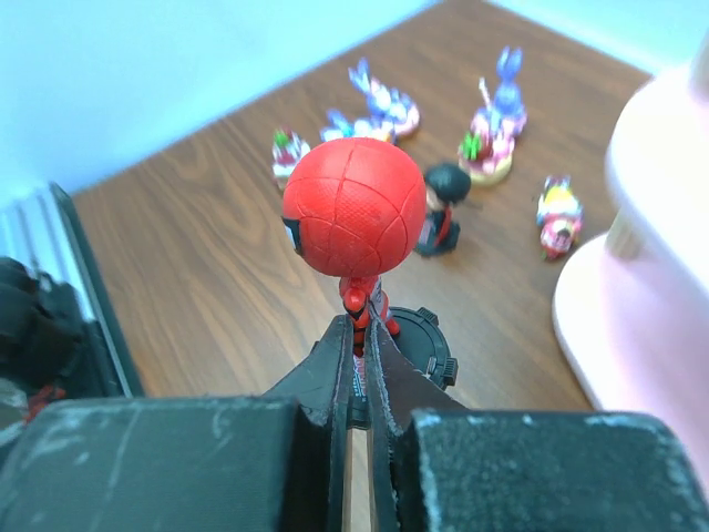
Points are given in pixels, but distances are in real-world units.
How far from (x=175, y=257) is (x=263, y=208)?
115mm

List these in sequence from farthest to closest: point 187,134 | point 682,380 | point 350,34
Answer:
point 350,34
point 187,134
point 682,380

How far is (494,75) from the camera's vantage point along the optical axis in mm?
594

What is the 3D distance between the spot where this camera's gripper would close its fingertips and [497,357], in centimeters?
26.6

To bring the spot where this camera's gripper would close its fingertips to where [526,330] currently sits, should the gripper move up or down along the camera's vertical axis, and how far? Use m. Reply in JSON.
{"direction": "down", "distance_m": 0.034}

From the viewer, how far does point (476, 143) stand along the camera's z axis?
45.1 cm

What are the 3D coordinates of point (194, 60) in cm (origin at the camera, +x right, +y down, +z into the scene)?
(-23.7, -29.8, 60.6)

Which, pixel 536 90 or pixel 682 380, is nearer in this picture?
pixel 682 380

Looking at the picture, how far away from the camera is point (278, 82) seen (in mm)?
667

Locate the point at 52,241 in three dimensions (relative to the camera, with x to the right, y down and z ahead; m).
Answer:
(-0.395, -0.040, 0.547)

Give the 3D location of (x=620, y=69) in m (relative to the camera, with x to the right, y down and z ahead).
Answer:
(0.337, -0.266, 0.563)

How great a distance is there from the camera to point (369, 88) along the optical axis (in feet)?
1.73

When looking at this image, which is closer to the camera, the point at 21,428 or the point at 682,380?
the point at 682,380

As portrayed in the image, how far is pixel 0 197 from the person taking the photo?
1.910 ft

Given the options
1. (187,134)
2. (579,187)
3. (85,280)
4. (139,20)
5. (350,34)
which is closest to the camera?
(579,187)

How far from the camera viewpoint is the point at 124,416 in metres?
0.03

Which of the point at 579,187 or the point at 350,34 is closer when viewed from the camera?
the point at 579,187

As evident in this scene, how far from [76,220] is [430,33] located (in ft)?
1.90

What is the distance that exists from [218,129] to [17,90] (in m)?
0.23

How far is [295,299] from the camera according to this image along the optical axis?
44.6 centimetres

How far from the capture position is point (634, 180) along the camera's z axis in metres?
0.22

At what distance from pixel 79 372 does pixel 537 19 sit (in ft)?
2.51

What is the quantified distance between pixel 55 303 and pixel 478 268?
45.3 centimetres

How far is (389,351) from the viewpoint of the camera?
10.7cm

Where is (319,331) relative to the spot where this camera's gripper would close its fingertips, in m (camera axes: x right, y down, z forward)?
(-0.041, 0.039, 0.272)

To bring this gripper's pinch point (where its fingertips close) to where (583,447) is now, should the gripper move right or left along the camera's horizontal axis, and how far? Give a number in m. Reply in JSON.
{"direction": "right", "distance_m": 0.018}

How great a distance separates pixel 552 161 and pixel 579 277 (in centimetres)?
17.7
